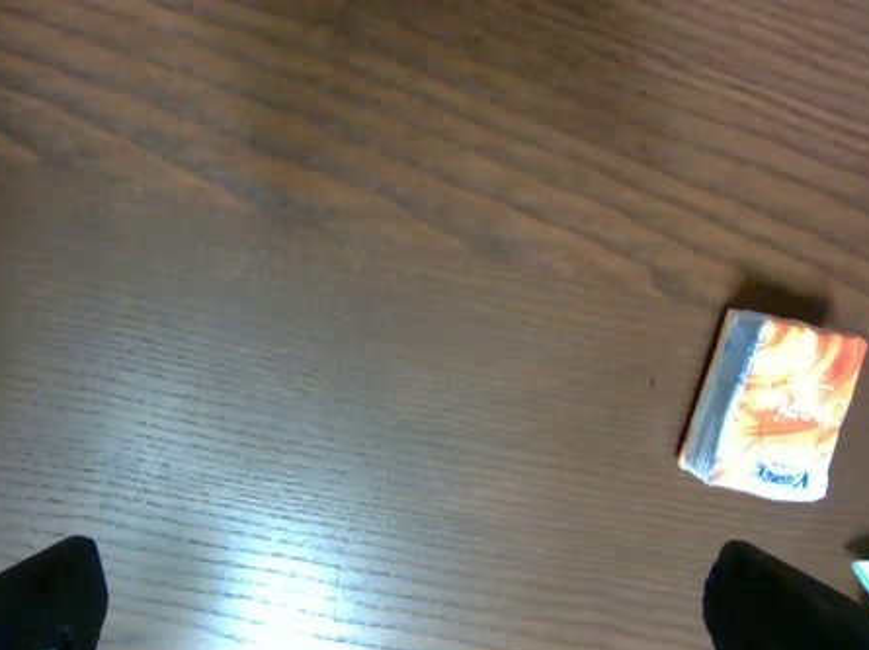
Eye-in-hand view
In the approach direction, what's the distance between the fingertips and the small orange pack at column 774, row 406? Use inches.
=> 5.9
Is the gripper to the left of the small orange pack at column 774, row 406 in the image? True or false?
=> True.
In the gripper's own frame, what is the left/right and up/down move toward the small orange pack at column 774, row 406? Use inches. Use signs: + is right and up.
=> 6.0, -2.4
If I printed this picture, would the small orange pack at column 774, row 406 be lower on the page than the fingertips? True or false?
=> False.
